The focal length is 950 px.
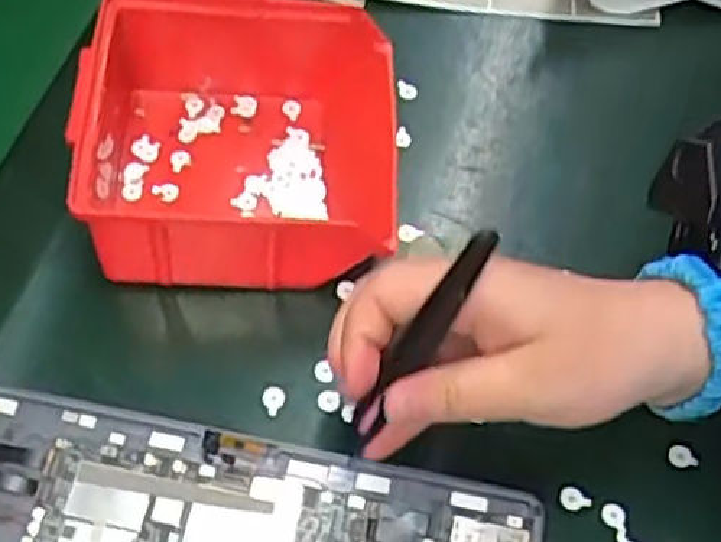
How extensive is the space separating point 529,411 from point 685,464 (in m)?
0.122

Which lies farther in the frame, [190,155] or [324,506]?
[190,155]

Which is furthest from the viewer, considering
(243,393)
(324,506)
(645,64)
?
(645,64)

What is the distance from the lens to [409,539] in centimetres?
35.4

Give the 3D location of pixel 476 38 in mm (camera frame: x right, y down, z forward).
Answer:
(62, -124, 507)

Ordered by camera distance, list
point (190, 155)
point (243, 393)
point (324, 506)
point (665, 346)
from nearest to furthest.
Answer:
point (665, 346)
point (324, 506)
point (243, 393)
point (190, 155)

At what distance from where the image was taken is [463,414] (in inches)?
12.55

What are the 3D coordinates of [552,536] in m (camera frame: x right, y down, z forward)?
(0.077, 0.106, 0.384)

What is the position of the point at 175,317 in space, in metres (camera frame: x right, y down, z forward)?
(-0.082, 0.020, 0.421)

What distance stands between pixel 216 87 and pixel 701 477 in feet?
0.931

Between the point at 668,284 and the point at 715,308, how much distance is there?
2.2 cm

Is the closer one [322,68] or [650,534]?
[650,534]

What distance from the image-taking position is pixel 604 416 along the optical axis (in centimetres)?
31.8

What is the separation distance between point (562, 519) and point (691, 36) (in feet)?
0.932

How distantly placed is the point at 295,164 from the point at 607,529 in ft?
0.701

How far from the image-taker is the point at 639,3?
506 millimetres

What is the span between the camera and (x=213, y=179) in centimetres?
44.5

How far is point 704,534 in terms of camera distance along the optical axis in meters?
0.386

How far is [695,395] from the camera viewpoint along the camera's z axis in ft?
1.112

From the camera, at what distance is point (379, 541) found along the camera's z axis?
35.3 cm

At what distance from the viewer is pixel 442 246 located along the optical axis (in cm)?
44.3

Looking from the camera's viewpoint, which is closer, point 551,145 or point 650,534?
point 650,534

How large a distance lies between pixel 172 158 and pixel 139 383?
0.361 feet
